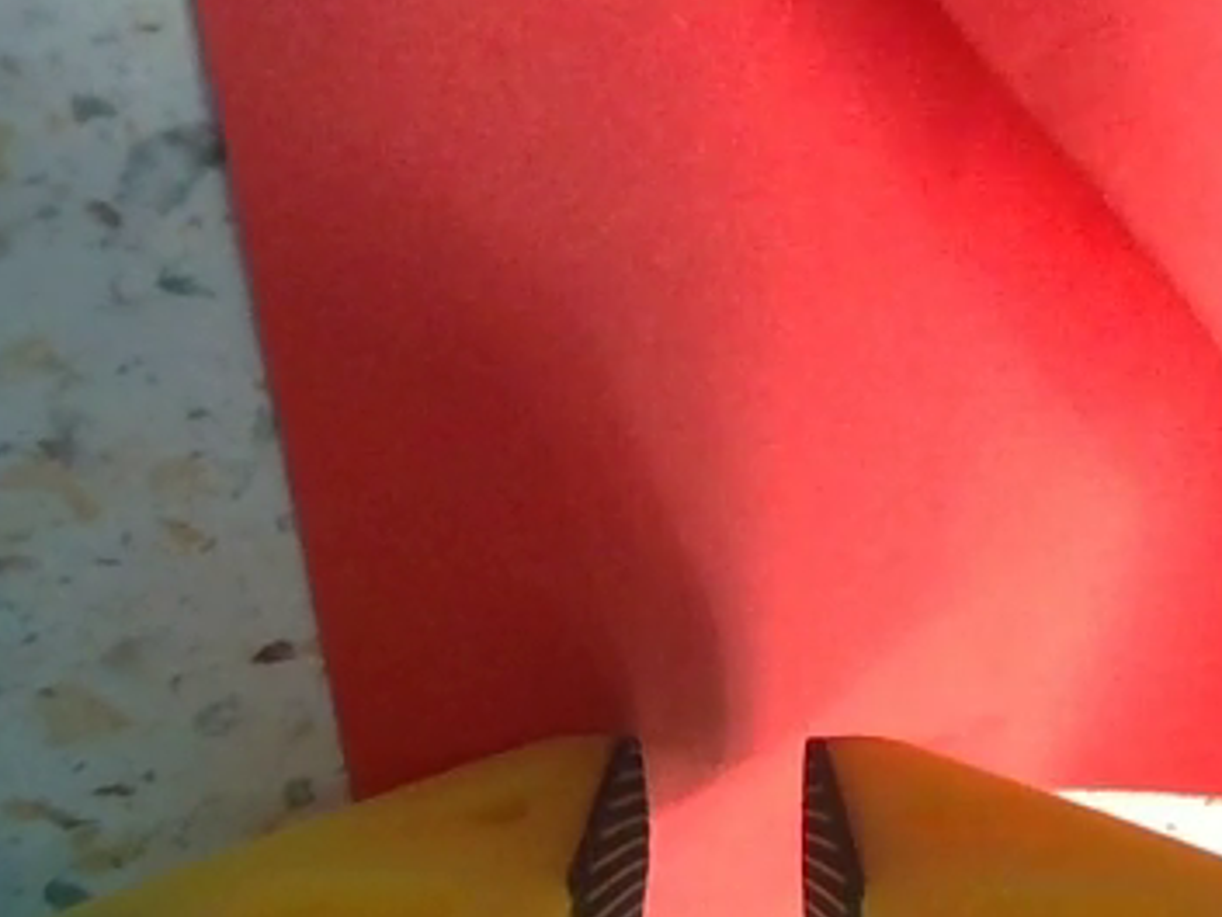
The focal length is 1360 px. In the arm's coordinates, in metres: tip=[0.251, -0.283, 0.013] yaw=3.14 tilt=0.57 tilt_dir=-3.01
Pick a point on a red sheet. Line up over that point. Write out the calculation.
Red sheet: at (949, 29)
Going straight down, the gripper lands at: (693, 774)
Error right in the image ≈ 0.019 m
Error up in the image ≈ 0.051 m
Image right, in the arm's axes = (cos(yaw), sin(yaw)) = (cos(3.14), sin(3.14)) = (-1.000, 0.002)
Image up, in the arm's axes = (-sin(yaw), cos(yaw)) = (-0.002, -1.000)
Move = error right · image right + error up · image up = 0.019 · (-1.000, 0.002) + 0.051 · (-0.002, -1.000) = (-0.019, -0.051) m
Goal = tip + move = (0.251, -0.283) + (-0.019, -0.051) = (0.232, -0.334) m
Distance to move = √((-0.019)² + (-0.051)²) = 0.054 m
Lined up to begin with (within 0.02 m)? 0.054 ≥ 0.02, so no
